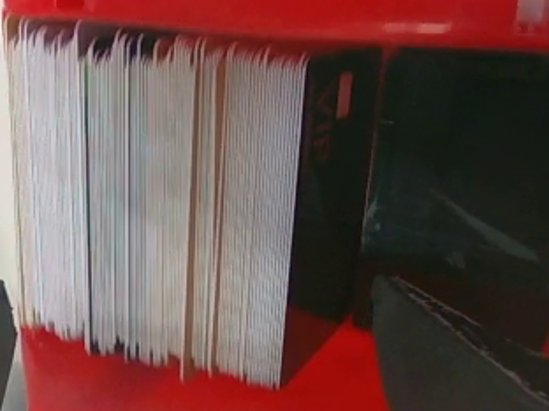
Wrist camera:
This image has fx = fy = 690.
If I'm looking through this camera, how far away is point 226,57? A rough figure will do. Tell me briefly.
15cm, roughly.
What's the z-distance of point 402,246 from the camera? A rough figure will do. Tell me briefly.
Depth: 21cm.
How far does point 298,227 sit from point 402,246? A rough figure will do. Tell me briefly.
About 6cm.
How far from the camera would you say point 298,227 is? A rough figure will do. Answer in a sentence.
That's 16cm.
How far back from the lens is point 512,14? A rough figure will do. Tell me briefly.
About 12cm from the camera.
